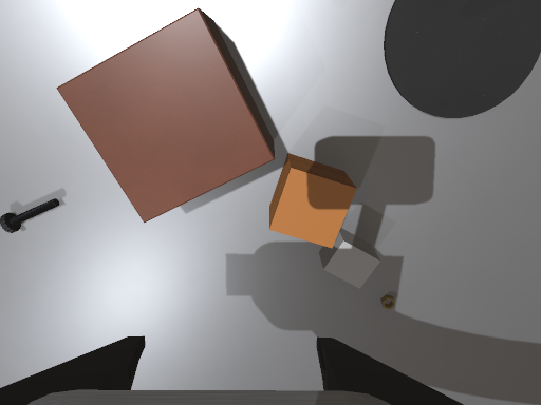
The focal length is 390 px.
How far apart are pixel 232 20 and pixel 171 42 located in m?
0.067

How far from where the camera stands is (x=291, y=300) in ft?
1.020

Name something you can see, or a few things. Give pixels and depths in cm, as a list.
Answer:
- nut (387, 299): 30.5 cm
- block (311, 200): 23.9 cm
- bolt (16, 220): 27.7 cm
- coaster (461, 52): 24.7 cm
- box (171, 116): 20.5 cm

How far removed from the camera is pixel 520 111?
0.864 ft

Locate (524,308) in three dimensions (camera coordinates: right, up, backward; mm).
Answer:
(204, -85, -314)

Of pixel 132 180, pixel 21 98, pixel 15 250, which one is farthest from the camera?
pixel 15 250

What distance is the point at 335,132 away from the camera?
26.7cm

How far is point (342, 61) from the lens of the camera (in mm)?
253

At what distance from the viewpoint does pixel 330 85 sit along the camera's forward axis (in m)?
0.257

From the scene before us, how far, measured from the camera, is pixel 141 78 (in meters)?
0.199

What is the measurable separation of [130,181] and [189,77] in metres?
0.066

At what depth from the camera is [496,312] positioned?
0.315 m

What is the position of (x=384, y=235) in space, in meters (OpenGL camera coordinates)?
(0.085, -0.025, -0.293)

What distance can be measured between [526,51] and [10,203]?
0.365 meters

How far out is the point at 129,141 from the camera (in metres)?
0.210

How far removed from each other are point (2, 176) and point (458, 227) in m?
0.331

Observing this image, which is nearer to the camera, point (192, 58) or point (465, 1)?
point (192, 58)

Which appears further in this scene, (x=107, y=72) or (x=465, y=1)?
(x=465, y=1)
